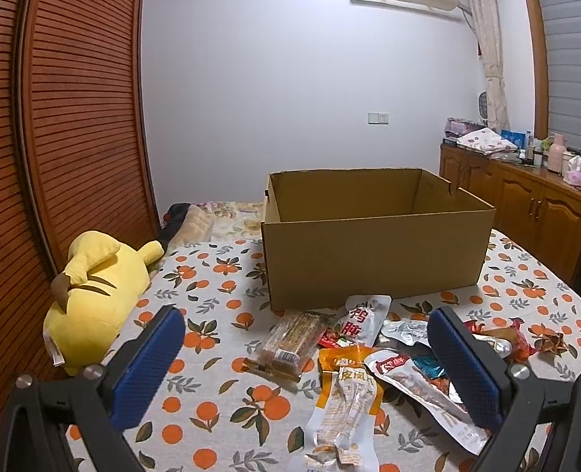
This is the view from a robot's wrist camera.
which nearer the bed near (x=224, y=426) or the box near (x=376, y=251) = The bed
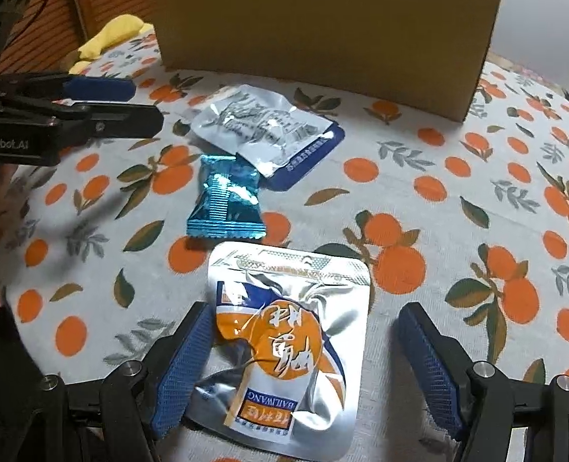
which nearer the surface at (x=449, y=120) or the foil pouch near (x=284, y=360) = The foil pouch near (x=284, y=360)
